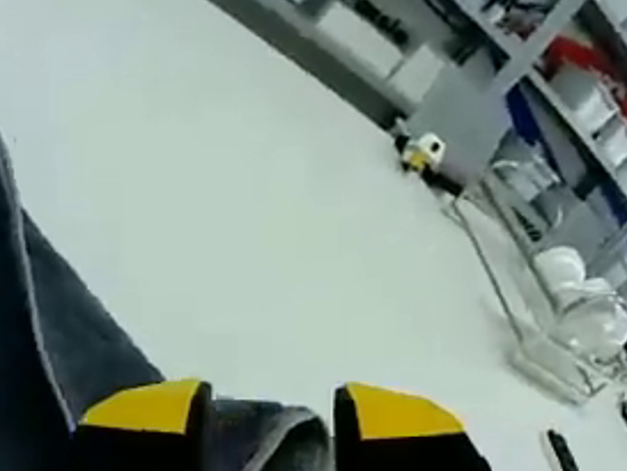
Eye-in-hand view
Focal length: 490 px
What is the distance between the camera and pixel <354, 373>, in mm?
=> About 397 millimeters.
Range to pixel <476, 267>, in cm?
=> About 86.1 centimeters.
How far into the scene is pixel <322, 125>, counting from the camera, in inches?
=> About 32.6 inches.
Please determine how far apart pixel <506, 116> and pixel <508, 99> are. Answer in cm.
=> About 91.8 centimeters.
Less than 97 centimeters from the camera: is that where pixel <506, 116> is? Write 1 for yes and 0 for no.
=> 0
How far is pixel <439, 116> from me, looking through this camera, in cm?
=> About 200.4 centimeters.
